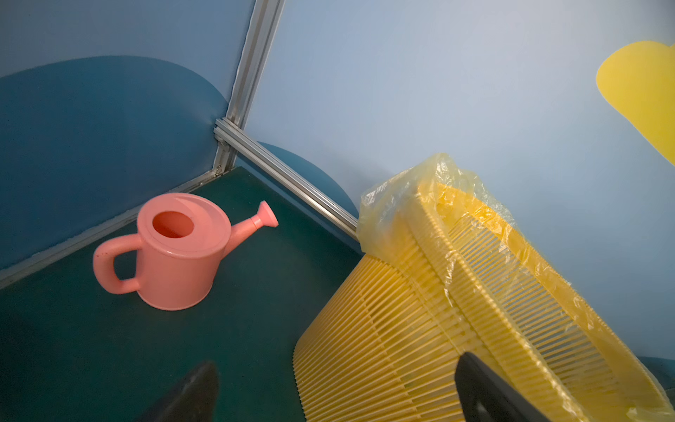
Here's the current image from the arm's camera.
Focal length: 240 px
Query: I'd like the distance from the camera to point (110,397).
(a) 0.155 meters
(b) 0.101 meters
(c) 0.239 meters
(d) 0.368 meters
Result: c
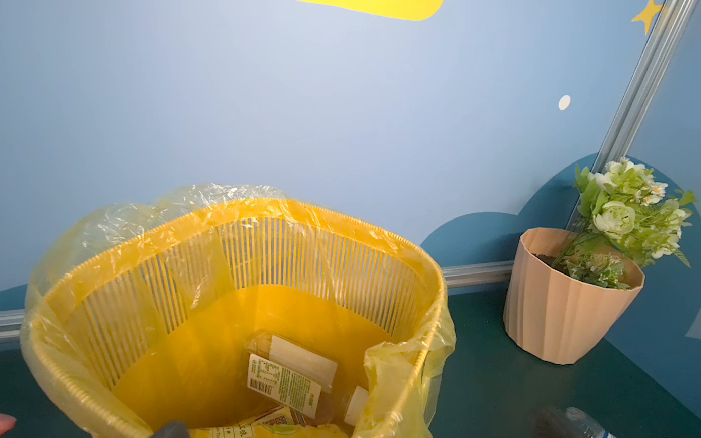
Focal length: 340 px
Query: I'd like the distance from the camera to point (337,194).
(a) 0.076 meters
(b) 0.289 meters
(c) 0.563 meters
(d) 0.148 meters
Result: c
